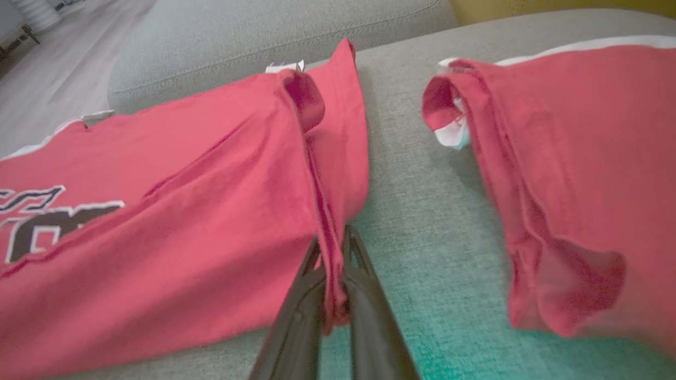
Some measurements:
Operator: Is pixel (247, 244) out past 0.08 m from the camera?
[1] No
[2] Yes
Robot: 2
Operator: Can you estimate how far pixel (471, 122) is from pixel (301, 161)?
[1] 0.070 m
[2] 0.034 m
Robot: 1
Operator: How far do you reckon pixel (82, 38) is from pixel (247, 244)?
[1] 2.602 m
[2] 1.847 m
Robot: 1
